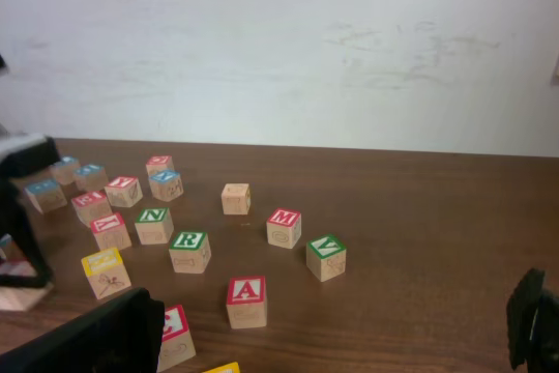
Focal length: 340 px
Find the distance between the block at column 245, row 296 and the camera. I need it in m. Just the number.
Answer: 0.277
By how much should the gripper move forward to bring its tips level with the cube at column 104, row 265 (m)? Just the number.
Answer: 0.176
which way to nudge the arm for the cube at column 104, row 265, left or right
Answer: left
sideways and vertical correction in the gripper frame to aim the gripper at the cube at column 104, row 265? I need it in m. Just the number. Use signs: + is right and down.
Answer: [-0.199, 0.124]
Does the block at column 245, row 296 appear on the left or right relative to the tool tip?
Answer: left
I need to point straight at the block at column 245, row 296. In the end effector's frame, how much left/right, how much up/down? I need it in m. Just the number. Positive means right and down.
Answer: [-0.061, 0.128]
